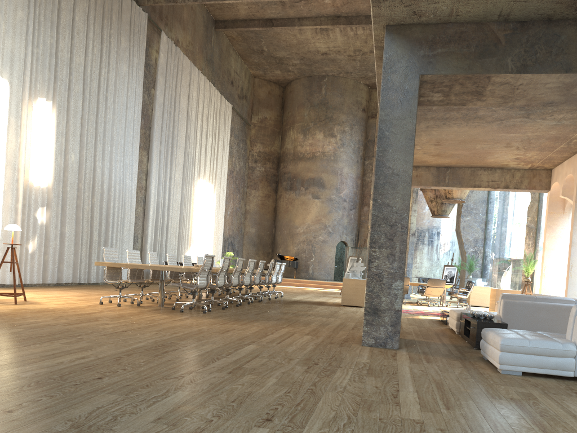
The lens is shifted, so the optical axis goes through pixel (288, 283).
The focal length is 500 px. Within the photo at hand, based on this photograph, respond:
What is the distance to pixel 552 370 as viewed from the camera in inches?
186

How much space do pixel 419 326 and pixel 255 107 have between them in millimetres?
22648

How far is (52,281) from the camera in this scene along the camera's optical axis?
12407mm

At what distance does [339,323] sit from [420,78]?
4.10m

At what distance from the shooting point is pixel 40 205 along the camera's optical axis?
11785 millimetres

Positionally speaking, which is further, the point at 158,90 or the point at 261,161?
the point at 261,161

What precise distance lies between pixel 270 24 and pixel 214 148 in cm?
579

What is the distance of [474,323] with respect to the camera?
6.61 m

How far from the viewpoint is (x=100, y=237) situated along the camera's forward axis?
14249 millimetres

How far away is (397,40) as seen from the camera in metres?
5.88

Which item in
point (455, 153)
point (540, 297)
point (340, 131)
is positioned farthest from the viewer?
point (340, 131)

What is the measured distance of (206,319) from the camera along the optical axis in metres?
7.60

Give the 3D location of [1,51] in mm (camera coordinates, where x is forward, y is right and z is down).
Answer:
(10297, -5958, -4820)

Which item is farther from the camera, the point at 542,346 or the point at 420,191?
the point at 420,191

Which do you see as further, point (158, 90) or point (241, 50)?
point (241, 50)

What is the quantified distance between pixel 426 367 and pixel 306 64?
2435 cm

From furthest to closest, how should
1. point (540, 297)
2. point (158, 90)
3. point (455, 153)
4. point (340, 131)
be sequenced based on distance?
1. point (340, 131)
2. point (158, 90)
3. point (455, 153)
4. point (540, 297)

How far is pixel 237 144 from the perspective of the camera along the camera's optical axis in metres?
26.2

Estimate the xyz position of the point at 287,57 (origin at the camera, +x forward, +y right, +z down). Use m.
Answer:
(25.21, -0.04, -11.48)

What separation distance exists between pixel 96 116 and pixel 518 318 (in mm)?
11915

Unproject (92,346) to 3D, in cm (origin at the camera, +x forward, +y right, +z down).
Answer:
(474, -188, 60)

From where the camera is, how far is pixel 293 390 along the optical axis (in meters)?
3.56

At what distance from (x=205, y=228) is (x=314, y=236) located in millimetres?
7259
